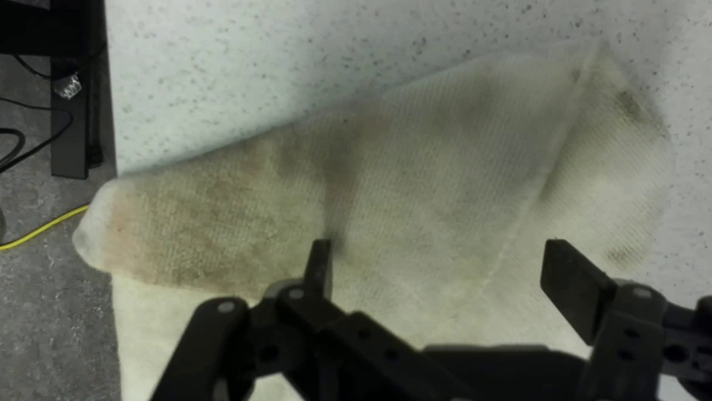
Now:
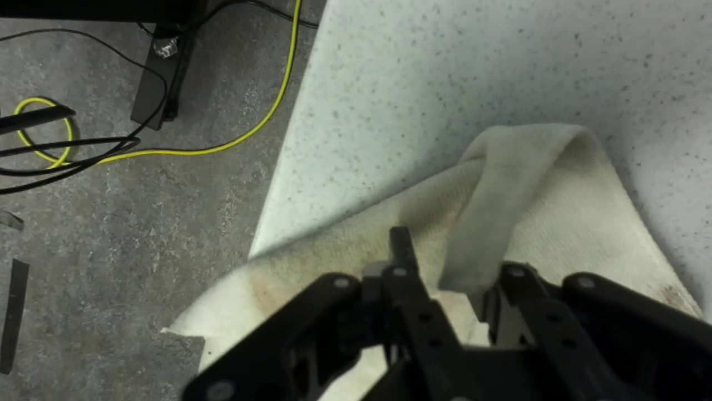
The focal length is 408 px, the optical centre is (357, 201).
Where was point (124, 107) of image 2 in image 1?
[43, 168]
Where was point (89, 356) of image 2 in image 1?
out of view
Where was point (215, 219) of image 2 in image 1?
hidden
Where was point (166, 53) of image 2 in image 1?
[70, 94]
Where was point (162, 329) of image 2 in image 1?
hidden
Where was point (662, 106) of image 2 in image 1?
out of view
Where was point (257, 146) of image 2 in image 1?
hidden
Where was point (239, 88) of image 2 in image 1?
hidden
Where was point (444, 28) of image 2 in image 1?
out of view
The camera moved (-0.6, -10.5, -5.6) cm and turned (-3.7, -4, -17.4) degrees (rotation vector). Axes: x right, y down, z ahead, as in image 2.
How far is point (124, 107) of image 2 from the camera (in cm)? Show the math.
In image 1: (43, 168)
Lens distortion: small
Corrected for the turn = (43, 168) rotated by (3.7, 4, 17.4) degrees = (109, 58)
Parallax in y = 58 - 107 = -49 px
Pixels from centre = 58 - 201 = -143 px
Depth = (focal length * move down - pixels from centre * move ahead) / parallax = (408 * (-10.5) - (-143) * (-5.6)) / (-49) = (-4284 - 800.8) / (-49) = -5084.8 / (-49) = 103.8 cm
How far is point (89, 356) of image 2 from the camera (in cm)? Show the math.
In image 1: out of view, so can't triangulate
Depth by eye ~ 137.2 cm
